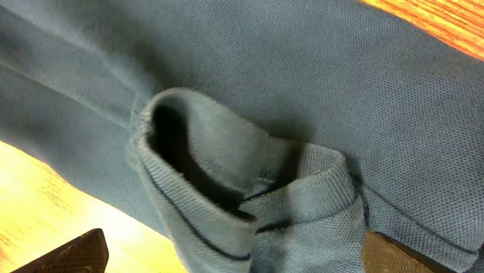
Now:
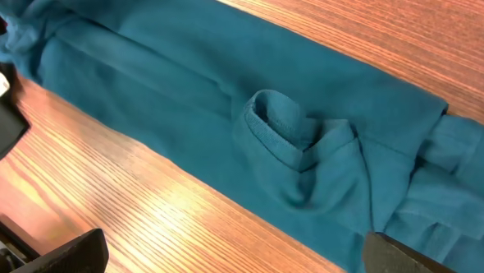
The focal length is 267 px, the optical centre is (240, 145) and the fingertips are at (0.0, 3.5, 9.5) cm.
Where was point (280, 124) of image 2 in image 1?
[213, 166]
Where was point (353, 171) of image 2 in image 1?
[346, 266]
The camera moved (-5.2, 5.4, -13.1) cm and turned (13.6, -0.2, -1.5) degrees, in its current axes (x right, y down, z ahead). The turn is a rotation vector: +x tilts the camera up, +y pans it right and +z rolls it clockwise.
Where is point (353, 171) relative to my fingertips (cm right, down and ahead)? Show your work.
Match in image 1: (346, 266)
Lens distortion: small
Without the rotation = (346, 266) rotated by (-13.6, 0.2, 1.5) degrees = (359, 357)
Disparity in y = 357 − 171 = 186 px
Pixels from centre = 357 − 145 = 212 px
Depth = (focal length × move down − pixels from centre × move ahead) / disparity = (267 × 5.4 − 212 × (-13.1)) / 186 = (1441.8 − (-2777.2)) / 186 = 4219 / 186 = 22.7 cm
Right of the camera = (x − centre x) × depth / focal length = (353 − 240) × 22.7 / 267 = 9.6 cm
Down from the camera = (y − centre y) × depth / focal length = (171 − 145) × 22.7 / 267 = 2.2 cm
From the fingertips = (right, down, depth) − fingertips = (9.6, 2.2, 22.7) − (0.0, 3.5, 9.5) = (9.6, -1.3, 13.2) cm
Is that point where the fingertips would close? no
